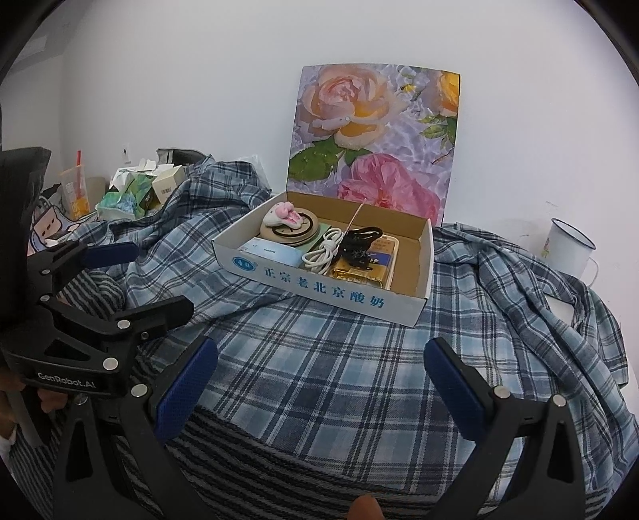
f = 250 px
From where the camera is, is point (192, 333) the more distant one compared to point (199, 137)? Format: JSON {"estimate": false}
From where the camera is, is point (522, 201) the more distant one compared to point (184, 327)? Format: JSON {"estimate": true}
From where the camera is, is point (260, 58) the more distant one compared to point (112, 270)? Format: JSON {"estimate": true}
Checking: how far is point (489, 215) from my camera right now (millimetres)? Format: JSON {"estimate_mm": 376}
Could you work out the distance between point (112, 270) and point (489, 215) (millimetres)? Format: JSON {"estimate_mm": 633}
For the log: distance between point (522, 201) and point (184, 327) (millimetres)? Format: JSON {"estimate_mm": 552}
